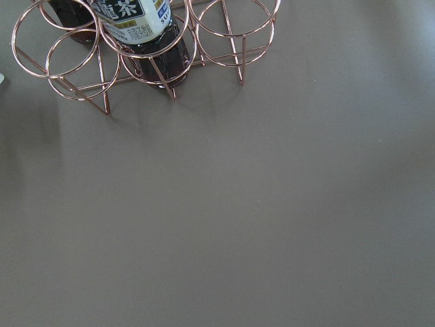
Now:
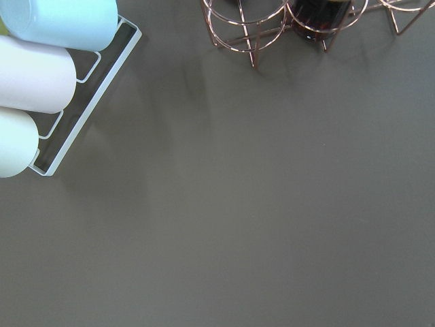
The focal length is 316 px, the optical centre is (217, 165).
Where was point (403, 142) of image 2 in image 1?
[244, 188]
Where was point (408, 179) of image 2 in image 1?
[247, 225]
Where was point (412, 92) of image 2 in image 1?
[254, 140]
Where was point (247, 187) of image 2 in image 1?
[92, 232]
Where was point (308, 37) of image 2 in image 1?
[158, 85]
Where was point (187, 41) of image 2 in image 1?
[47, 85]
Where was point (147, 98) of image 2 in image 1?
[3, 140]
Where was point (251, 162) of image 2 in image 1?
[99, 206]
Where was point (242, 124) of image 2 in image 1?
[93, 168]
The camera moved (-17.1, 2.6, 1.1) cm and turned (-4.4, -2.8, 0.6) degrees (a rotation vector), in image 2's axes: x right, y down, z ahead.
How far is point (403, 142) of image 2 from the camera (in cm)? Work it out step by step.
Match in image 1: (244, 188)
Lens distortion: small
With the camera's turn undone = (244, 188) rotated by (4.4, 2.8, -0.6) degrees = (260, 163)
Shift in x = 260 - 403 = -143 px
Pixels from centre = 260 - 217 = 43 px
Depth = (focal length * move right - pixels from centre * move ahead) / shift = (316 * (-17.1) - 43 * 1.1) / (-143) = (-5403.6 - 47.3) / (-143) = -5450.9 / (-143) = 38.1 cm
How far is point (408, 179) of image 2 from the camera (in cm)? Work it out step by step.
Match in image 1: (247, 225)
Lens distortion: small
With the camera's turn undone = (247, 225) rotated by (4.4, 2.8, -0.6) degrees = (263, 200)
Shift in x = 263 - 408 = -145 px
Pixels from centre = 263 - 217 = 46 px
Depth = (focal length * move right - pixels from centre * move ahead) / shift = (316 * (-17.1) - 46 * 1.1) / (-145) = (-5403.6 - 50.6) / (-145) = -5454.2 / (-145) = 37.6 cm
